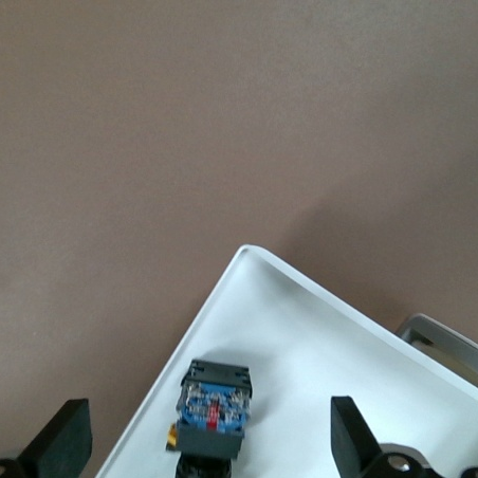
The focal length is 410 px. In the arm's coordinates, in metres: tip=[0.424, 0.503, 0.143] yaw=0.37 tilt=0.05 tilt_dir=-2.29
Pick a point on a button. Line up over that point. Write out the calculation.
Button: pixel (209, 418)
Where the gripper would land: (220, 350)
Gap right in the picture ≈ -0.005 m
Gap up in the picture ≈ -0.028 m
Picture right, in the arm's axes = (cos(yaw), sin(yaw)) = (cos(0.37), sin(0.37)) = (0.932, 0.362)
Picture up, in the arm's axes = (-sin(yaw), cos(yaw)) = (-0.362, 0.932)
Move = gap right * picture right + gap up * picture up = -0.005 * (0.932, 0.362) + (-0.028) * (-0.362, 0.932) = (0.005, -0.028) m
Goal = tip + move = (0.424, 0.503) + (0.005, -0.028) = (0.429, 0.475) m
Length of the move = sqrt(0.005^2 + (-0.028)^2) = 0.028 m
Lined up already (within 0.02 m)? 0.028 >= 0.02, so no
